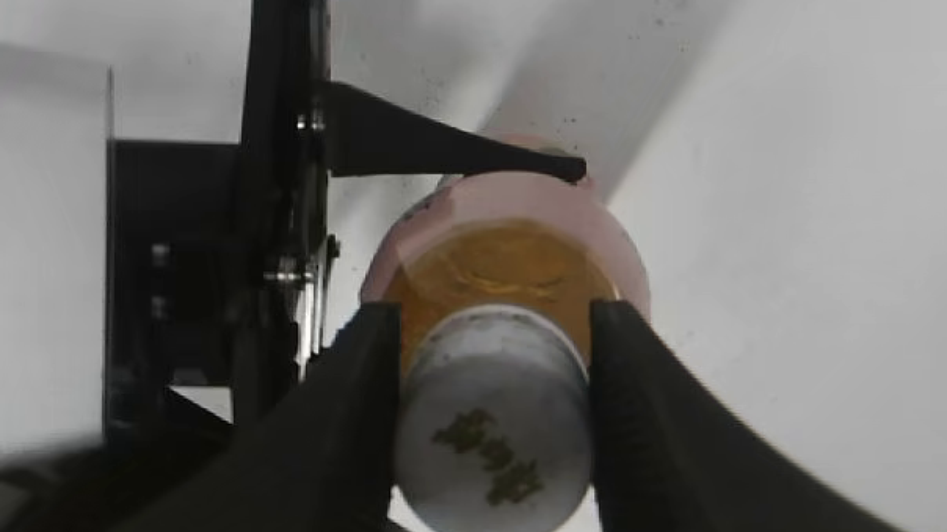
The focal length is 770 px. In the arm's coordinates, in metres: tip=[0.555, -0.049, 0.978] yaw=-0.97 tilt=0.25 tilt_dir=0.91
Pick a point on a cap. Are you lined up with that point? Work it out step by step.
Cap: at (491, 429)
Spot straight below the gripper: (498, 359)
Offset right in the image ~ -0.001 m
Offset up in the image ~ -0.004 m
Image right, in the arm's axes = (cos(yaw), sin(yaw)) = (cos(-0.97), sin(-0.97)) = (0.565, -0.825)
Image up, in the arm's axes = (-sin(yaw), cos(yaw)) = (0.825, 0.565)
Move = offset right * image right + offset up * image up = -0.001 * (0.565, -0.825) + (-0.004) * (0.825, 0.565) = (-0.004, -0.001) m
New position = tip + move = (0.555, -0.049) + (-0.004, -0.001) = (0.551, -0.050) m
Distance to move = sqrt((-0.004)**2 + (-0.001)**2) = 0.004 m
Lined up (within 0.02 m)? 0.004 < 0.02, so yes
